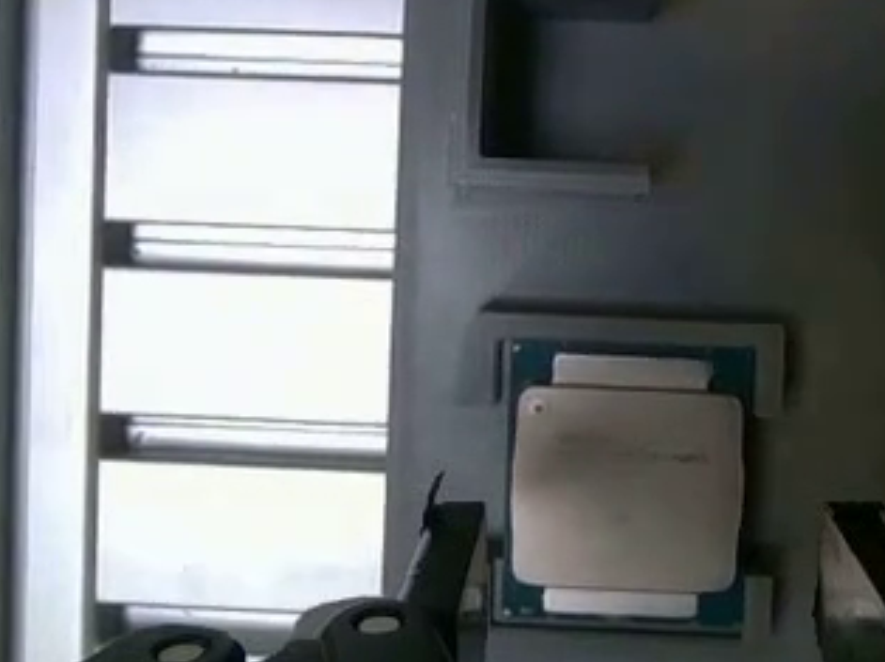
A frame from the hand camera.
Operator: How far does the cpu lie from the point of view of this shot?
Robot: 20.4 cm
Operator: The cpu less wide than 10 cm?
Robot: yes
